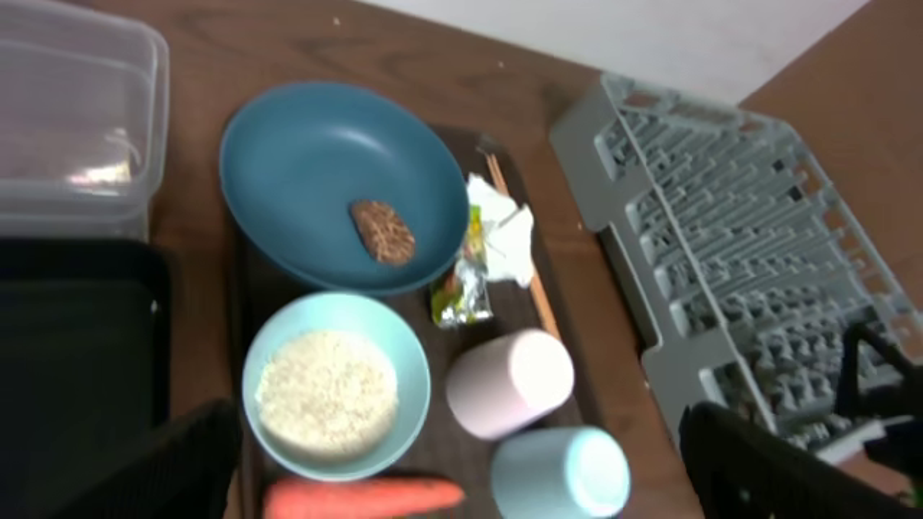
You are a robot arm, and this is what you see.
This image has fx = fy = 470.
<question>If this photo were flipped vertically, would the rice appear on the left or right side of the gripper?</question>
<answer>left</answer>
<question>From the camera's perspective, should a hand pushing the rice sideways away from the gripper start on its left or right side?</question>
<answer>right</answer>
